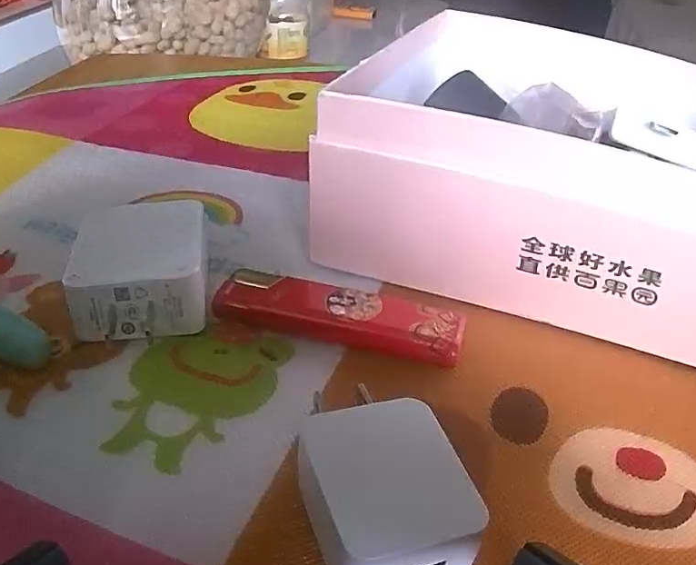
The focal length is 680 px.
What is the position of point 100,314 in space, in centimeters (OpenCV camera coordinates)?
(-7.8, 0.9, 20.4)

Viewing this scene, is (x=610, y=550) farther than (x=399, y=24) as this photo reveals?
No

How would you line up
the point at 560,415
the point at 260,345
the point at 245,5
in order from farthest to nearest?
the point at 245,5, the point at 260,345, the point at 560,415

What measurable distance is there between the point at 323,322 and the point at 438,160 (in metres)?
0.063

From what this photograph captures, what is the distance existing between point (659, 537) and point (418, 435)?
2.82 inches

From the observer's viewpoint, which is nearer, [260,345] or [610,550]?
[610,550]

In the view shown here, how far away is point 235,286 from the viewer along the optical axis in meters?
0.220

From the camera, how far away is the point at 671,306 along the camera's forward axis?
0.204 m

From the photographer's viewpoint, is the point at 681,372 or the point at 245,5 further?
the point at 245,5

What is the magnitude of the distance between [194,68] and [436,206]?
339 mm

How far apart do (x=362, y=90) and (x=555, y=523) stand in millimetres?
169

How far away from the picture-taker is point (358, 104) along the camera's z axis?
0.213 metres

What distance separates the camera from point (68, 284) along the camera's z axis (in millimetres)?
198

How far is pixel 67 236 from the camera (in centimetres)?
26.6

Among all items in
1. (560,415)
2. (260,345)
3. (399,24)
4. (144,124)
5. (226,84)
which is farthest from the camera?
(399,24)

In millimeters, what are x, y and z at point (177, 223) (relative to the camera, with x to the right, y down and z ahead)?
(-58, -21, 229)

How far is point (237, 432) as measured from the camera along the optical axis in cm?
18.0

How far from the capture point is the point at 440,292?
9.26 inches

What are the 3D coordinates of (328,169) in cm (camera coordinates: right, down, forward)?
(-0.6, -3.8, 22.7)

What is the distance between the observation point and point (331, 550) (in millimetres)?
139

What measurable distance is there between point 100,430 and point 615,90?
31.3 centimetres

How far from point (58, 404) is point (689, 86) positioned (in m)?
0.342

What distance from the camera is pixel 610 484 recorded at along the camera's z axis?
16.9 centimetres
